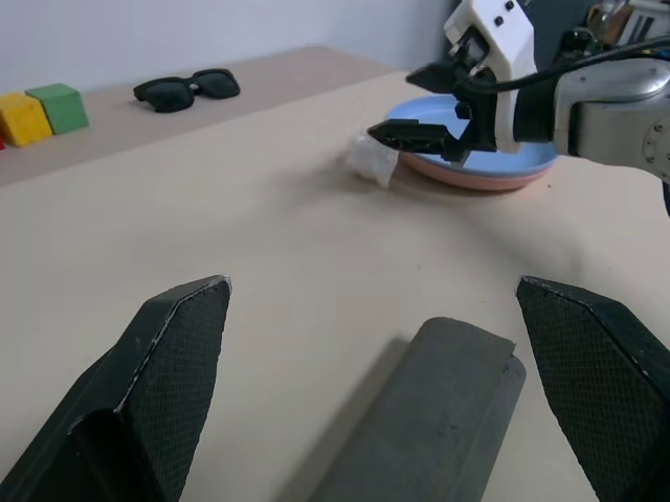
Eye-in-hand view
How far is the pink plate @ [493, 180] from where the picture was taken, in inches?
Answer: 15.3 in
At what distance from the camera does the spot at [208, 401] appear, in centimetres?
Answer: 8.6 cm
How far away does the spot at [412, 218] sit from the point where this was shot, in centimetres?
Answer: 36.7 cm
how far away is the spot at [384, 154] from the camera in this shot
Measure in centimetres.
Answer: 39.2 cm
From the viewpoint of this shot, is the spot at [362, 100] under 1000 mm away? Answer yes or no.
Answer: Yes
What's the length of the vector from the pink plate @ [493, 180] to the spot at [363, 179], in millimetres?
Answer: 124 mm
